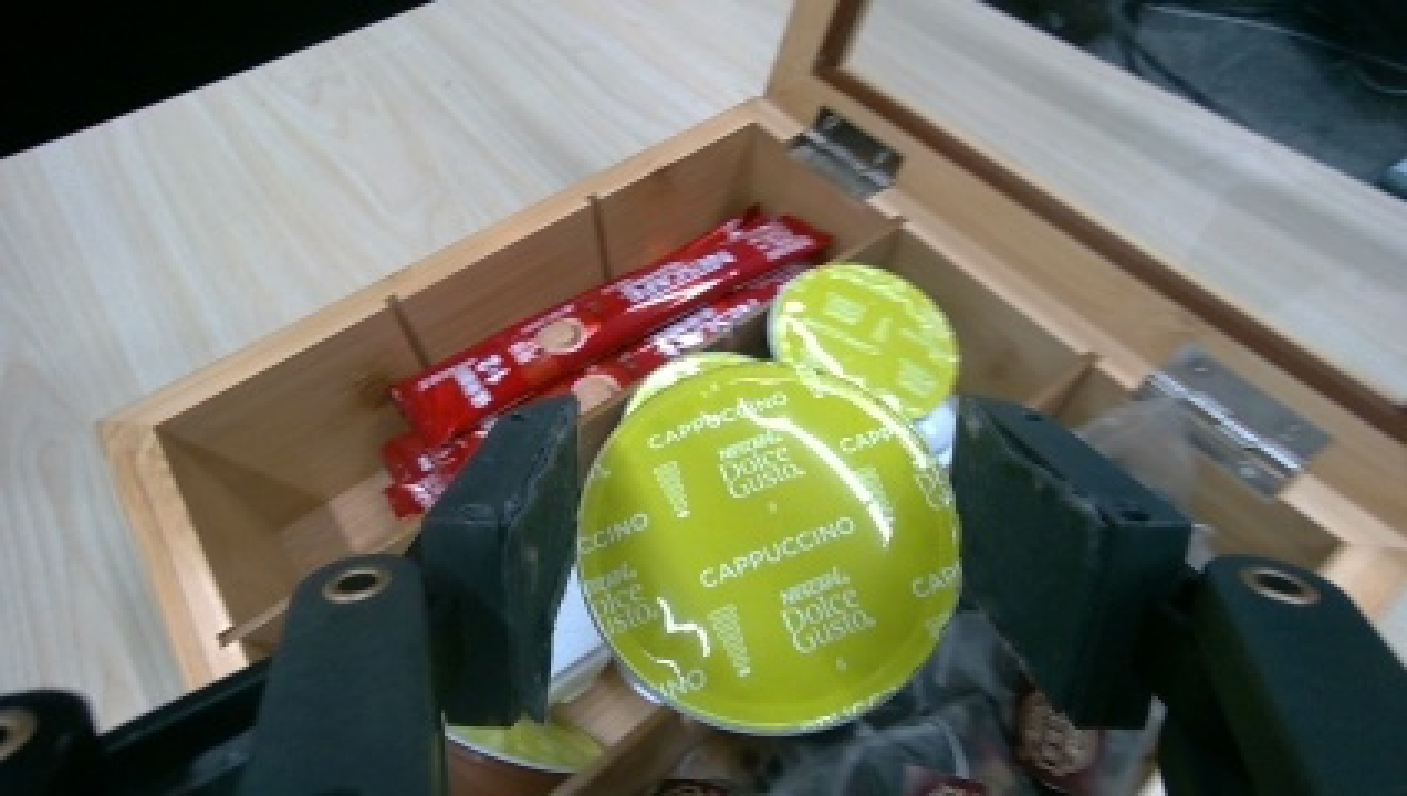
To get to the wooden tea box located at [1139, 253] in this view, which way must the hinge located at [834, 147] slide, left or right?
right
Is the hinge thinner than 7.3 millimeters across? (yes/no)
No
